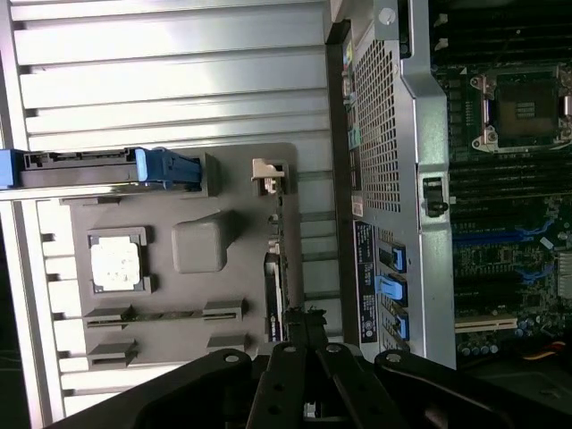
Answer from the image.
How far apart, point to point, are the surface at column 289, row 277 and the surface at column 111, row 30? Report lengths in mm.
286 millimeters
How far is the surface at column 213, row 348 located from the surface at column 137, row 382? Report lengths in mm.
98 millimeters
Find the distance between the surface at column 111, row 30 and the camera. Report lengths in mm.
324 millimeters
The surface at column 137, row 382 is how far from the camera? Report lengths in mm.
352 millimeters
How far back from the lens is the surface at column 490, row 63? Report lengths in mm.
316 millimeters
